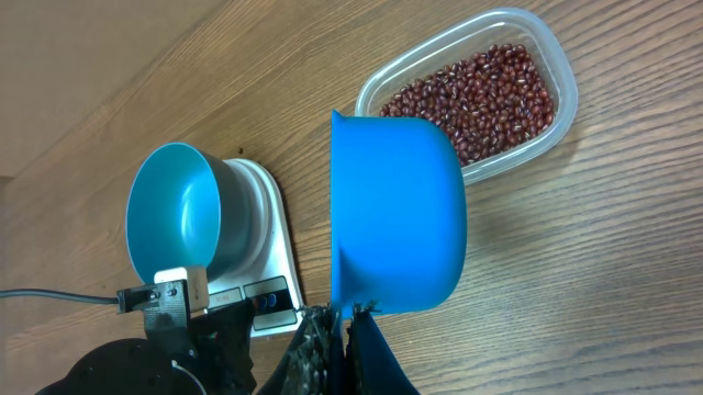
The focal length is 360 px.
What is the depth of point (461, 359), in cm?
31.9
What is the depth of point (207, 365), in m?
0.308
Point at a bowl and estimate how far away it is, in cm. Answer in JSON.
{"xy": [189, 204], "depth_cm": 45.5}
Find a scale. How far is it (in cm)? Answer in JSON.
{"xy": [261, 280], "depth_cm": 41.5}
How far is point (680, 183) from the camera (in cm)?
25.6
